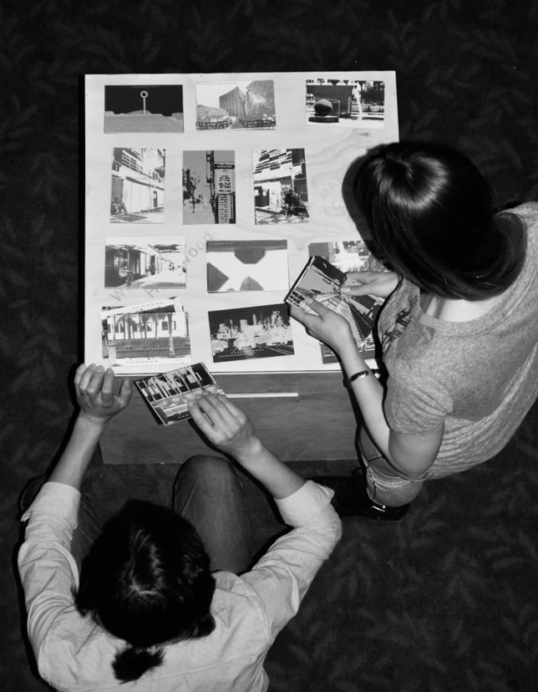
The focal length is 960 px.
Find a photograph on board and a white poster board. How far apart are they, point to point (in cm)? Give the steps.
Photograph on board: at (145, 333), depth ≈ 173.0 cm
White poster board: at (217, 210), depth ≈ 178.9 cm
Gap in the image plane ≈ 26.1 cm
Depth gap = 178.9 − 173.0 = 5.9 cm
Straight-line distance = √(gap in the image plane² + depth gap²) = √(26.1² + 5.9²) = 26.8 cm
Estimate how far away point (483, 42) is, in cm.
242.8
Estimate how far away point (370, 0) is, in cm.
244.9
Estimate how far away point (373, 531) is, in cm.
204.2
